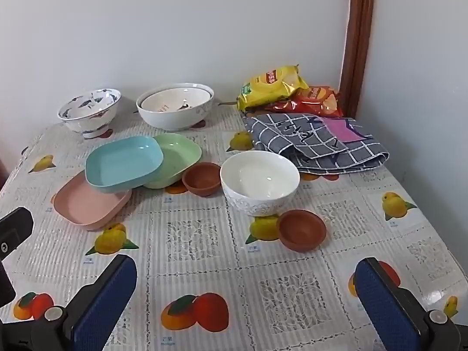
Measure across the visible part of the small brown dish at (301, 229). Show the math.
Real size ~ 6.9 cm
Opposite edges: (278, 230), (326, 230)
Size in pixels = 326 - 278 = 48 px
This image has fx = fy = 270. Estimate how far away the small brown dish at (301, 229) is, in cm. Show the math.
Depth = focal length * real size / size in pixels = 270 * 6.9 / 48 = 38.8 cm
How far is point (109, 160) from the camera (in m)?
0.466
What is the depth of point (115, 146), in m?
0.474
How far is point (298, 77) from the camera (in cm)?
61.7
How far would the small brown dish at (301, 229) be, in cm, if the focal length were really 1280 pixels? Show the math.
Depth = focal length * real size / size in pixels = 1280 * 6.9 / 48 = 184.0 cm
